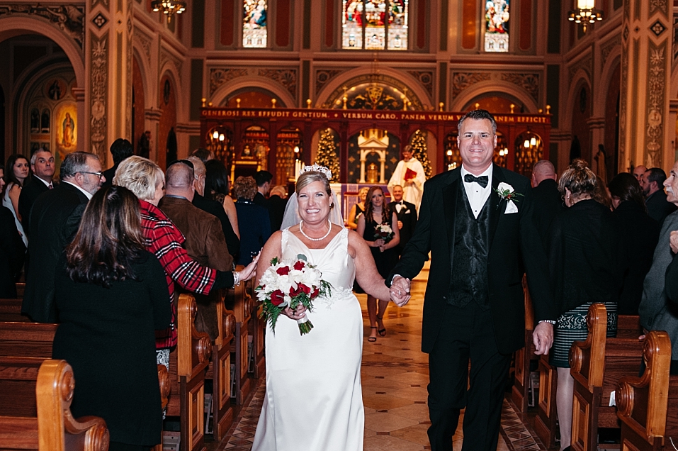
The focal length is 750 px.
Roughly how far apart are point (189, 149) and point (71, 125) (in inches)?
127

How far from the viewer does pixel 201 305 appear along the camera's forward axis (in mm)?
5703

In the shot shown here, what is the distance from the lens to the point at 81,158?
190 inches

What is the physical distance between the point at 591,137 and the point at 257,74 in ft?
31.2

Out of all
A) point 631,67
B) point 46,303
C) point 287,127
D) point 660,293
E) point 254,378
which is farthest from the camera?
point 287,127

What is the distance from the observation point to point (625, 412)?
160 inches

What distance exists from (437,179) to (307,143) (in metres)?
16.2

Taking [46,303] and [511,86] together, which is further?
[511,86]

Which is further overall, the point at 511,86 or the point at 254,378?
the point at 511,86

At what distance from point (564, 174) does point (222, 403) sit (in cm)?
310

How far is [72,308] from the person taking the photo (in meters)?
3.14

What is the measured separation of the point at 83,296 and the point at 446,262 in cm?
191

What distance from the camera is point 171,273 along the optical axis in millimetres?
4071

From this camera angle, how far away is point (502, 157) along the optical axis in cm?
1997

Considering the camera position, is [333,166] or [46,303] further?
[333,166]

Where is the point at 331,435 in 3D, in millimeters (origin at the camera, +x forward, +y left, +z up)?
(4068, 43, -1145)

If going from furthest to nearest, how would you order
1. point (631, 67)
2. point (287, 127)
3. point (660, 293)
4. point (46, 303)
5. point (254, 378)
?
1. point (287, 127)
2. point (631, 67)
3. point (254, 378)
4. point (46, 303)
5. point (660, 293)

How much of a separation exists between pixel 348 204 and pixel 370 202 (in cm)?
700

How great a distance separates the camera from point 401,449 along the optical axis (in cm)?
543

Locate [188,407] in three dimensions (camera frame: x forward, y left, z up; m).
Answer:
(4.78, 0.96, -1.16)

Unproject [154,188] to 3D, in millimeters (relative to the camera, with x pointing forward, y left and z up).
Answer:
(4070, 1000, 201)

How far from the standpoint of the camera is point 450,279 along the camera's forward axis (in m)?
4.06

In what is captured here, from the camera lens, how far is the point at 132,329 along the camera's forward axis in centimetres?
317
